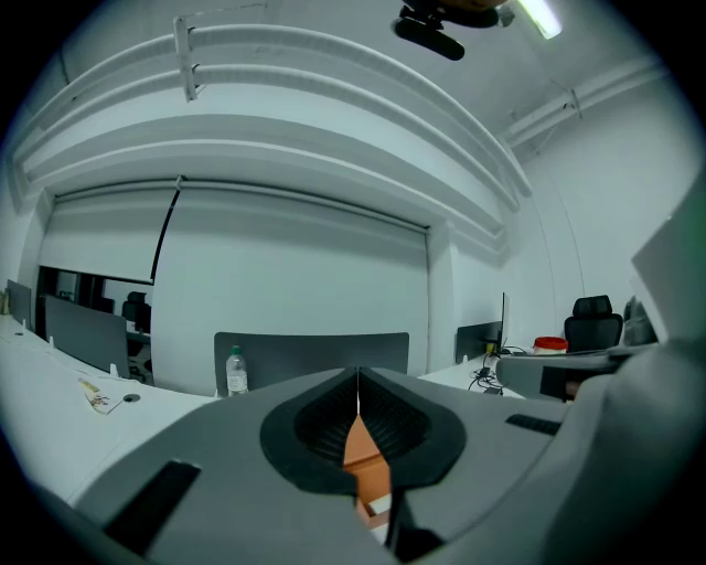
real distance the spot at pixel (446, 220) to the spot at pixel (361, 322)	1.02m.
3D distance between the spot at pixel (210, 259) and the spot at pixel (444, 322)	1.52m.
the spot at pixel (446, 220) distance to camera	1.18m.
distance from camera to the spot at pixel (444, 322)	1.11m.
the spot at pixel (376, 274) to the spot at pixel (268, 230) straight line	0.72m.
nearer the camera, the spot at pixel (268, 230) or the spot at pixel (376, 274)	The spot at pixel (268, 230).
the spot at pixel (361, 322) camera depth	1.00m.
